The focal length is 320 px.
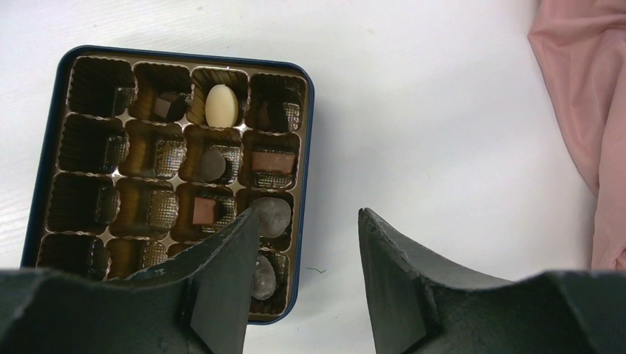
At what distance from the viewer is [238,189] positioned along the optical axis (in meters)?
0.223

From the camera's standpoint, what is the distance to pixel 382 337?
0.101 m

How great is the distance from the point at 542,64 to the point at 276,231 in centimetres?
28.6

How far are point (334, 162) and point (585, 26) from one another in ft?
0.828

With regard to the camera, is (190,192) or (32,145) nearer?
(190,192)

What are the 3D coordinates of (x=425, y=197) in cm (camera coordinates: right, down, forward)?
(10.0, 1.7, 27.9)

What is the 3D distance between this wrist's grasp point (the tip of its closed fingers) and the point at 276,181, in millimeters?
125

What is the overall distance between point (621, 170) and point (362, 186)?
0.196 meters

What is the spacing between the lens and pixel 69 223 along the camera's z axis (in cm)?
23.5

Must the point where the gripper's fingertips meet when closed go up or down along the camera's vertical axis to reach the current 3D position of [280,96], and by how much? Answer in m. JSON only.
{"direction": "up", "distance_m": 0.084}

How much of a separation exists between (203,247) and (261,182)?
0.174m

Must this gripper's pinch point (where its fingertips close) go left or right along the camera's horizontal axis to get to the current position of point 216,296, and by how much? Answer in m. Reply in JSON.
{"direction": "left", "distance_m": 0.023}

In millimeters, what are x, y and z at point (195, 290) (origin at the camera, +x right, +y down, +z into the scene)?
(-25, 24, 68)

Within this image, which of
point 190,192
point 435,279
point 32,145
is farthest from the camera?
point 32,145

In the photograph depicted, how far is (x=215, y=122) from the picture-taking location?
0.255 m

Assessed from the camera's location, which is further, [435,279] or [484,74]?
[484,74]

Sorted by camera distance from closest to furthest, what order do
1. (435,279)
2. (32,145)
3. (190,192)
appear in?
1. (435,279)
2. (190,192)
3. (32,145)

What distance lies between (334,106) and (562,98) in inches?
8.24

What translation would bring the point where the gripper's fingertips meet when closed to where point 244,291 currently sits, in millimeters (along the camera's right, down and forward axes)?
(-22, 24, -35)

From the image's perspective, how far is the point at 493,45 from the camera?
0.298 meters

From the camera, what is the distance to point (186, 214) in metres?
0.235

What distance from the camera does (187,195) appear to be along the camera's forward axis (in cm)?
23.4

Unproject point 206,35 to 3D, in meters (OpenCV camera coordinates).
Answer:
(-0.096, -0.130, 0.290)

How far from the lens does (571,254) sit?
0.909 ft

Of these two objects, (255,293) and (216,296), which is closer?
(216,296)

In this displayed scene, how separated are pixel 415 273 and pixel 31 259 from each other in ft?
0.834

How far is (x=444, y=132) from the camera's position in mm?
287
